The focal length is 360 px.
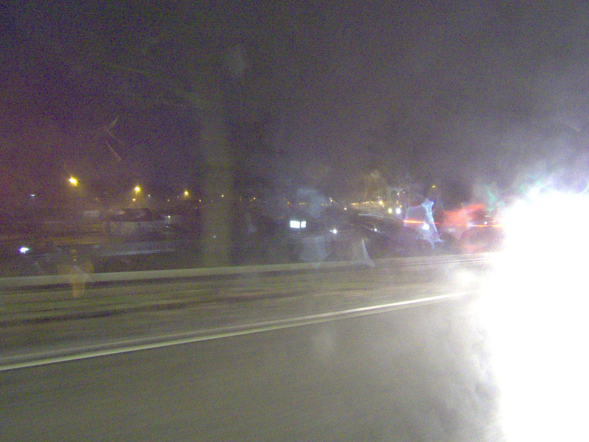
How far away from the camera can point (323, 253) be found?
11.9 metres

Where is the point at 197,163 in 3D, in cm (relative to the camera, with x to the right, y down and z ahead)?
(-460, -262, 1713)

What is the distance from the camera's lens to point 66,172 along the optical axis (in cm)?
1142

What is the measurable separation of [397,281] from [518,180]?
7054mm

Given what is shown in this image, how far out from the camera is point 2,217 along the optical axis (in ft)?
35.9

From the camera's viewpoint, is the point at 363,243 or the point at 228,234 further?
the point at 363,243

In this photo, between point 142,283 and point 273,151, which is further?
point 273,151

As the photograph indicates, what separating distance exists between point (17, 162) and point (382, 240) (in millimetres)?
12505

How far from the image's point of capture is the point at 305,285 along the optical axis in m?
7.75

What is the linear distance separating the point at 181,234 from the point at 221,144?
4186 mm

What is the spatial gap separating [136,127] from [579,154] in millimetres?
21557

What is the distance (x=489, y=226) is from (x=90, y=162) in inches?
881

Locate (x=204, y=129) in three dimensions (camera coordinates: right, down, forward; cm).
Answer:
(-153, -149, 616)

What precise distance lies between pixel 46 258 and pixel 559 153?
24078 mm

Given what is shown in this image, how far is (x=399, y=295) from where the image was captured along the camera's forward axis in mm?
7317

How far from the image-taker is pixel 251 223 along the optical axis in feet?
35.1

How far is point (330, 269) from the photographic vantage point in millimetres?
6790

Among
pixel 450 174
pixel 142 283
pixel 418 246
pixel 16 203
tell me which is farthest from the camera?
pixel 450 174

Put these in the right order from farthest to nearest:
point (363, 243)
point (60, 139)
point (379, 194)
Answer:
point (379, 194), point (363, 243), point (60, 139)

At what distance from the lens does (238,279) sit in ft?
18.8

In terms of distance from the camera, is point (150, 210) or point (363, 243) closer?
point (150, 210)

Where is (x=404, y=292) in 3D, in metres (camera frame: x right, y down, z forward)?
(2.24, 1.39, 7.48)

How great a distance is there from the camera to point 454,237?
57.8ft
